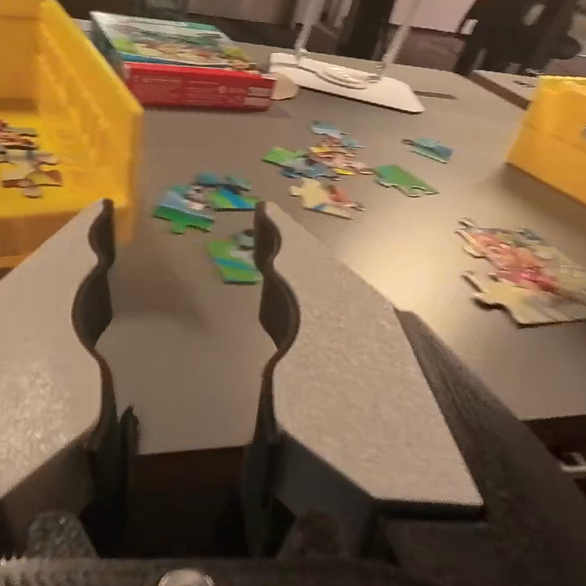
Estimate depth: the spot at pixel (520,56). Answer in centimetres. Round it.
about 287 cm
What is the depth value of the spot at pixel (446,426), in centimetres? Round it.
about 8 cm
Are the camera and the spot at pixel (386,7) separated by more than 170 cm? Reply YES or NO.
YES
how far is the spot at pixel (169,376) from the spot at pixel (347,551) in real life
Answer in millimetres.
about 201 mm
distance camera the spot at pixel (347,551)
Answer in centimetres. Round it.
about 7 cm
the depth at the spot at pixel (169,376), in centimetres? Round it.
about 26 cm
